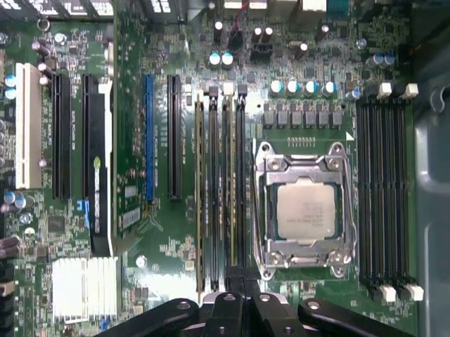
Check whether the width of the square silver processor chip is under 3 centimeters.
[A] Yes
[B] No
B
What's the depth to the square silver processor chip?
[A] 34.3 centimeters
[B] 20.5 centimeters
B
